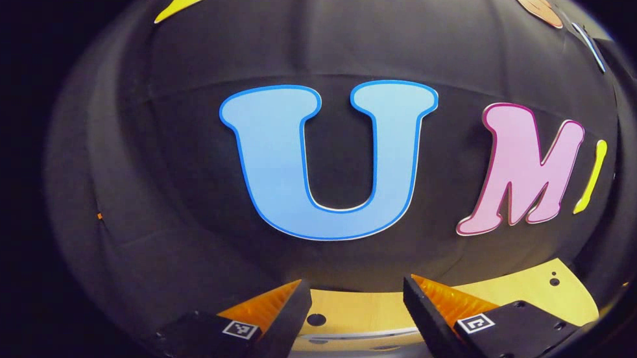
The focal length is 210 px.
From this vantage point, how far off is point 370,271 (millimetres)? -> approx. 426 millimetres
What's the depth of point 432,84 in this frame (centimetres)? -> approx. 24 centimetres
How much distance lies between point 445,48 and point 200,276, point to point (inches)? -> approx. 33 inches
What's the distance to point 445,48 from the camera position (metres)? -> approx. 0.21 metres
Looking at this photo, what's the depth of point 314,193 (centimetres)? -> approx. 34 centimetres
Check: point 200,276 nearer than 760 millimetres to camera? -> yes
